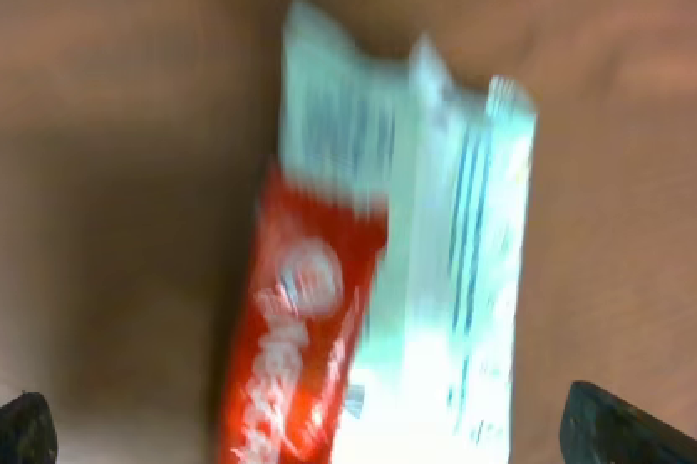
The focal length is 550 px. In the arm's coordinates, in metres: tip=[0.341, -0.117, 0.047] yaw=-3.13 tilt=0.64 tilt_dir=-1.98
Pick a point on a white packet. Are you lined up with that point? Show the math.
White packet: at (404, 139)
Where the gripper would land, going straight down: (255, 409)
Gap right in the image ≈ 0.041 m
Gap up in the image ≈ 0.070 m
Image right, in the arm's axes = (cos(yaw), sin(yaw)) = (cos(-3.13), sin(-3.13)) = (-1.000, -0.012)
Image up, in the arm's axes = (-sin(yaw), cos(yaw)) = (0.012, -1.000)
Move = gap right × image right + gap up × image up = 0.041 × (-1.000, -0.012) + 0.070 × (0.012, -1.000) = (-0.040, -0.070) m
New position = tip + move = (0.341, -0.117) + (-0.040, -0.070) = (0.301, -0.187) m
Length of the move = √((-0.040)² + (-0.070)²) = 0.081 m
Lined up (within 0.02 m)? 0.081 ≥ 0.02, so no
